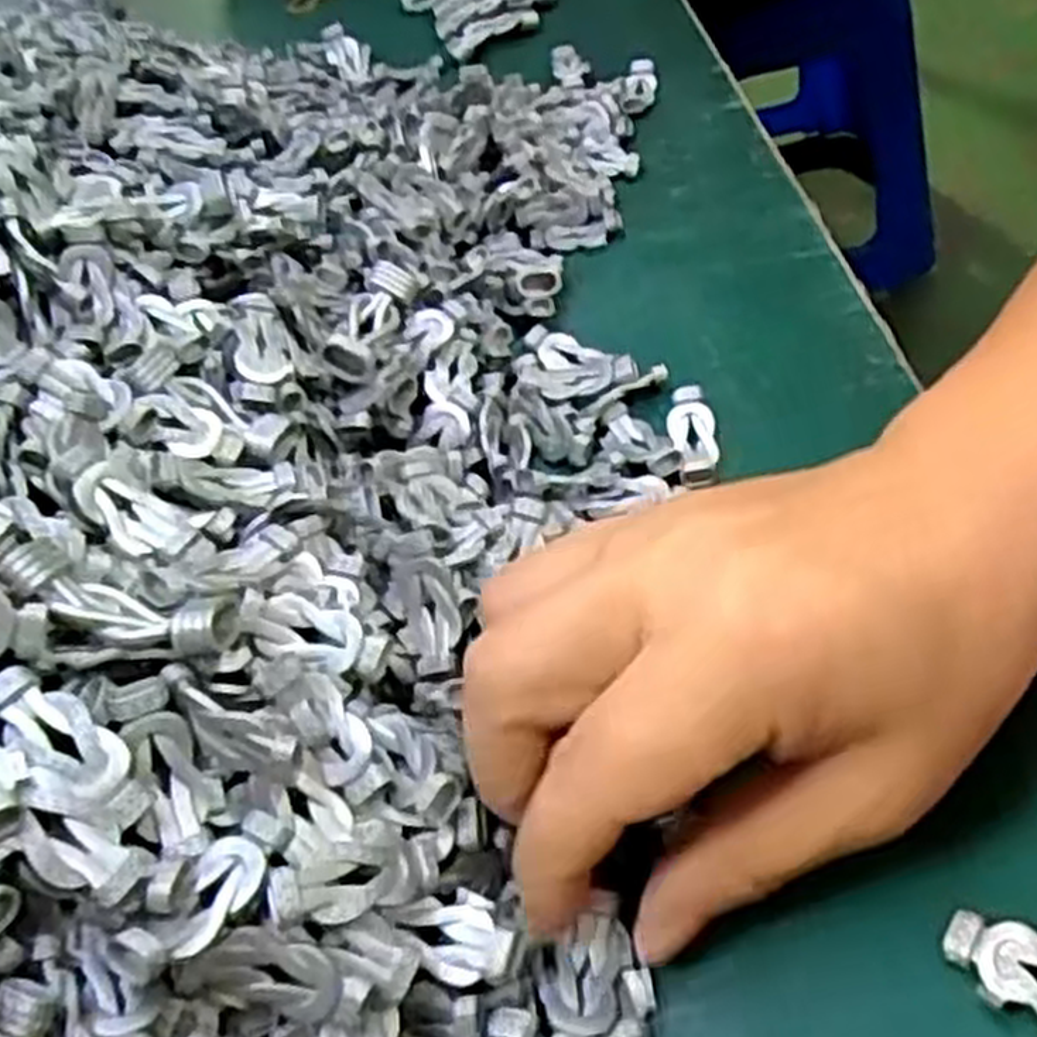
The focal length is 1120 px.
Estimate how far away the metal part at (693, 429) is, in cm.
32.7
